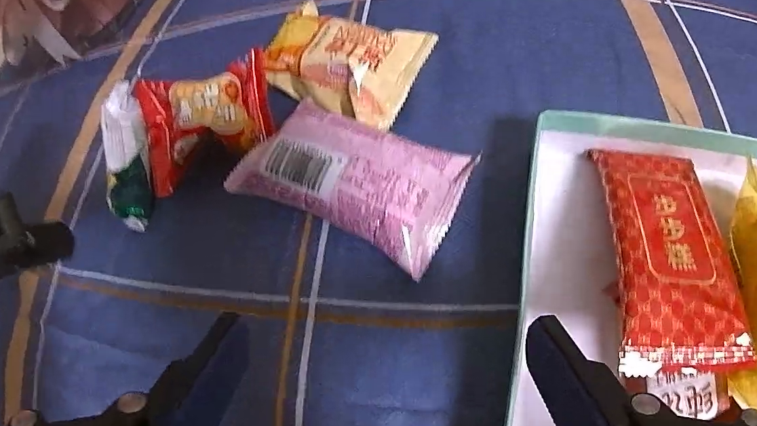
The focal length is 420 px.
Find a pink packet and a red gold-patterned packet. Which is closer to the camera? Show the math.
Pink packet: at (394, 192), depth ≈ 17.2 cm
Red gold-patterned packet: at (684, 317), depth ≈ 11.6 cm
Comparison: 11.6 < 17.2
Closer: red gold-patterned packet
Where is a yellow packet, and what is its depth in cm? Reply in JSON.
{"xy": [356, 69], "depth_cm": 20.4}
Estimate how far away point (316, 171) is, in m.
0.181
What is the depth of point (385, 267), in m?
0.195
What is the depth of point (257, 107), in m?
0.222
